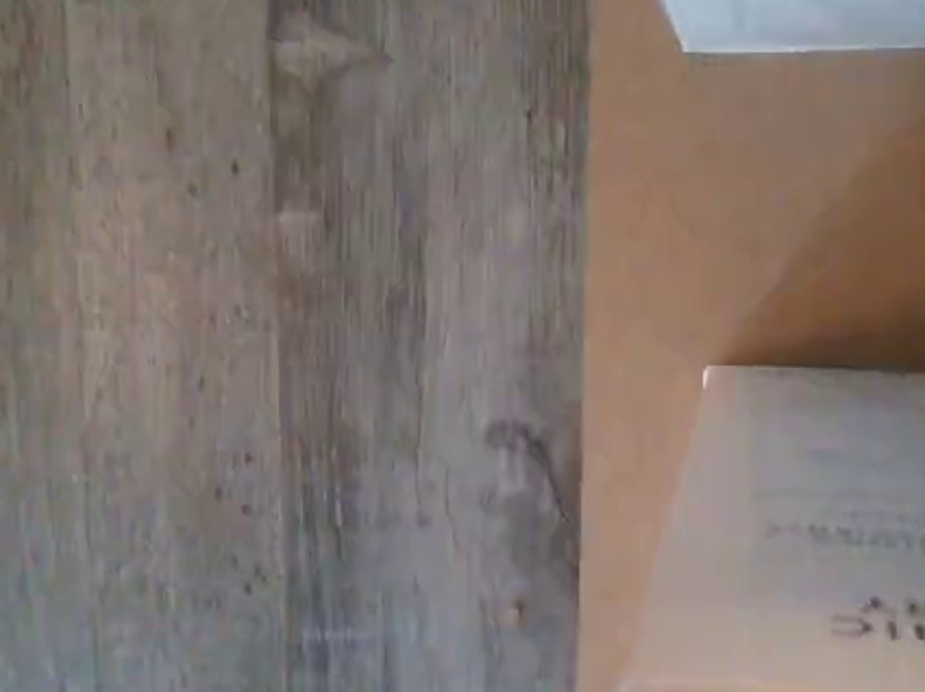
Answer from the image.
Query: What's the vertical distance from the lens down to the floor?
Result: 35.0 cm
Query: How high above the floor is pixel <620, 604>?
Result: 7.2 cm
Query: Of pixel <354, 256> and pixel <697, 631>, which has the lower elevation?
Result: Pixel <354, 256>
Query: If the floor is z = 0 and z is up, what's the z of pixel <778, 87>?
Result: 7.2 cm
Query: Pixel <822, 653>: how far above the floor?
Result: 24.5 cm
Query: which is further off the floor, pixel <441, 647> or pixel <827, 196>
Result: Pixel <827, 196>
